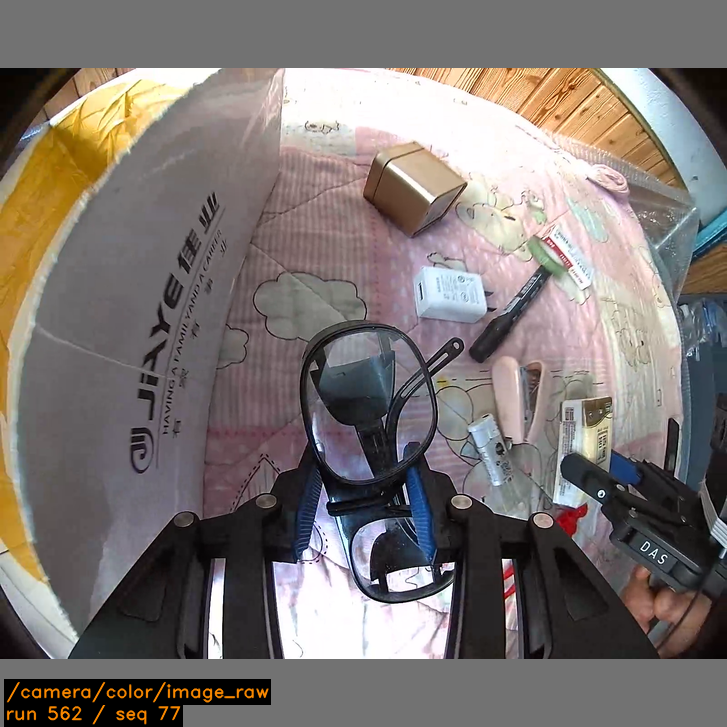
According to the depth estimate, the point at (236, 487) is 16.1 centimeters from the camera.
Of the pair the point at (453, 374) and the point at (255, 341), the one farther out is the point at (453, 374).
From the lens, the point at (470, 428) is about 19.8 centimeters away.
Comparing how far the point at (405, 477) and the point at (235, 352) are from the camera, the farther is the point at (235, 352).
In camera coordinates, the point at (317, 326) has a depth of 18.7 centimeters.
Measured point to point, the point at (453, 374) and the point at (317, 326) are 10.6 centimeters apart.
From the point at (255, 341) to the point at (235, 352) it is 1.6 centimeters.
